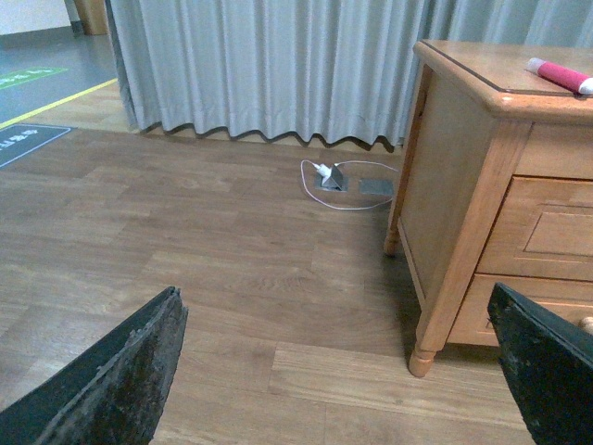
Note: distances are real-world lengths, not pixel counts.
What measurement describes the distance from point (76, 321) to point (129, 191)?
0.535 metres

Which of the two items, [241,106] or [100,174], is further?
[241,106]

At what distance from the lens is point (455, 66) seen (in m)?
0.497

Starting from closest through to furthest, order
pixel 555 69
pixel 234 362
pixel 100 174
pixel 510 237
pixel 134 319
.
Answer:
pixel 134 319 → pixel 555 69 → pixel 510 237 → pixel 234 362 → pixel 100 174

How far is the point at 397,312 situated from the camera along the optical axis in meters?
0.821

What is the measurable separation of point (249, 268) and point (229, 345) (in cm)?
23.7

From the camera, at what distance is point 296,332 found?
763 mm

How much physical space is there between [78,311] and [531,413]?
0.892 m

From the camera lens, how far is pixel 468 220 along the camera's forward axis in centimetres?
46.5

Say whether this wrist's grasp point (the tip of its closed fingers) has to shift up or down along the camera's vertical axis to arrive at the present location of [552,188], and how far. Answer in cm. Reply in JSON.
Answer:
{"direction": "up", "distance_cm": 6.5}

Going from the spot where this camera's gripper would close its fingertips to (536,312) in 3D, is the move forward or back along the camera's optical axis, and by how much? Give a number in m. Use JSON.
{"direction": "back", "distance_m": 0.019}

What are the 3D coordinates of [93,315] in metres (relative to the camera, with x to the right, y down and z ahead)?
(-0.433, 0.188, 0.783)

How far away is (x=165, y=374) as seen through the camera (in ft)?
0.288

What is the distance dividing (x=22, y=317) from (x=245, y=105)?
43.21 inches

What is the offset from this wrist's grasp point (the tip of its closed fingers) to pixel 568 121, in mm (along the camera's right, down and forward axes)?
(274, -129, 280)

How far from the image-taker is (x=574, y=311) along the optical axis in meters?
0.540

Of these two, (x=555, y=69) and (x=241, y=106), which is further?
(x=241, y=106)

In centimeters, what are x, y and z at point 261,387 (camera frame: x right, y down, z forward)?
(-6.1, 28.3, 65.4)

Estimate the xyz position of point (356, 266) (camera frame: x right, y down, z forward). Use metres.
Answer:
(0.155, 0.100, 0.950)

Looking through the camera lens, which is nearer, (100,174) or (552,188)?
(552,188)

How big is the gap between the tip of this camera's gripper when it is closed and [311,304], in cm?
75.0

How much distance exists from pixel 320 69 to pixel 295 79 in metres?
0.106

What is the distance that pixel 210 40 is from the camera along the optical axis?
140.6 centimetres

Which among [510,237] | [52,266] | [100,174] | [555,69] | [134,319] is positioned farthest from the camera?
[100,174]

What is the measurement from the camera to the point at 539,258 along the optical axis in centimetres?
49.4

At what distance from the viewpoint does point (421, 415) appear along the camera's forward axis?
0.615m

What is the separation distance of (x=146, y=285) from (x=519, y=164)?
0.779m
